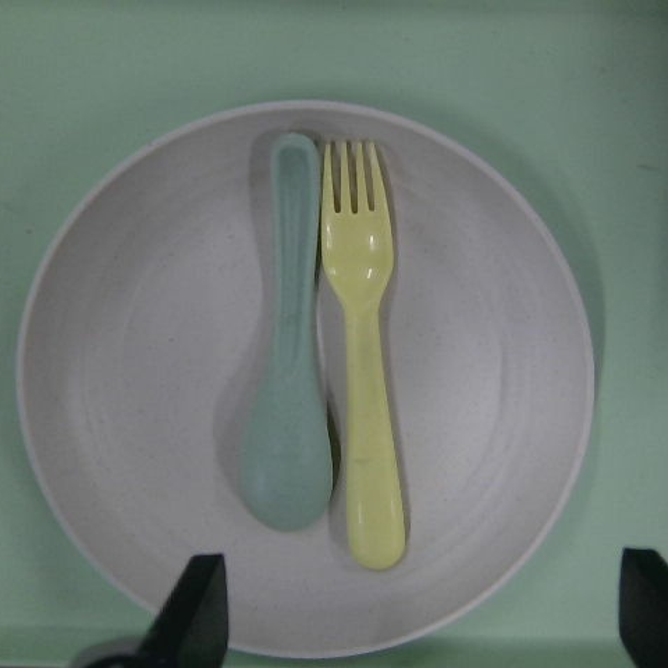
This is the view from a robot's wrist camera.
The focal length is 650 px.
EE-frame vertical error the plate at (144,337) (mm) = up 49
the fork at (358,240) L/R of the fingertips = left
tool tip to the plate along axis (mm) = 83
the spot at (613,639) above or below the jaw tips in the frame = below
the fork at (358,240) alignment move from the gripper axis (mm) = left 17 and up 84
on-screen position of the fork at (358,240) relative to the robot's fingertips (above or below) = above
